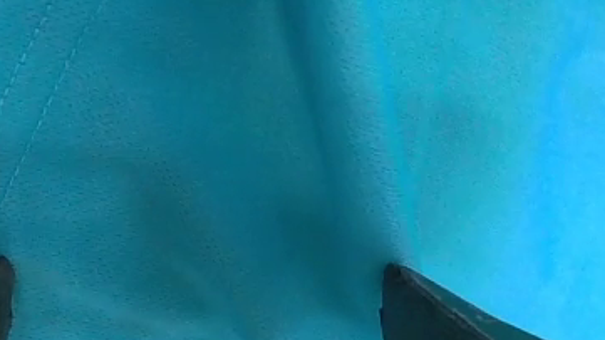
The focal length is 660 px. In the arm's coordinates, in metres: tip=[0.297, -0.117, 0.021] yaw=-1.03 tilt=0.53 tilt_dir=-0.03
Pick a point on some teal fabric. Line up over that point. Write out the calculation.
Teal fabric: at (210, 56)
Where the gripper would land: (183, 260)
Gap right in the picture ≈ 0.007 m
Gap up in the picture ≈ 0.048 m
Picture right, in the arm's axes = (cos(yaw), sin(yaw)) = (cos(-1.03), sin(-1.03)) = (0.515, -0.857)
Picture up, in the arm's axes = (-sin(yaw), cos(yaw)) = (0.857, 0.515)
Move = gap right × picture right + gap up × picture up = 0.007 × (0.515, -0.857) + 0.048 × (0.857, 0.515) = (0.045, 0.019) m
Goal = tip + move = (0.297, -0.117) + (0.045, 0.019) = (0.342, -0.098) m
Length of the move = √(0.045² + 0.019²) = 0.049 m
Lined up to begin with (within 0.02 m)? 0.049 ≥ 0.02, so no
